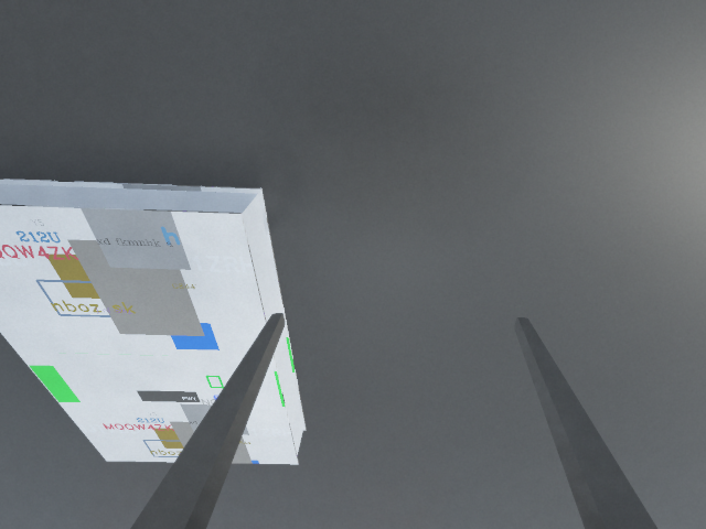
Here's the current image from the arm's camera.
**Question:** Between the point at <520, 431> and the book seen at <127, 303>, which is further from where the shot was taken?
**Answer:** Out of the book seen at <127, 303> and the point at <520, 431>, the one further from the camera is the point at <520, 431>.

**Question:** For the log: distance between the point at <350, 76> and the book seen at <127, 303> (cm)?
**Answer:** distance from the point at <350, 76> to the book seen at <127, 303> is roughly 13.0 cm

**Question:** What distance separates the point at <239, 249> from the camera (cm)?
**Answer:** In this image, the depth of the point at <239, 249> is roughly 14.1 cm.

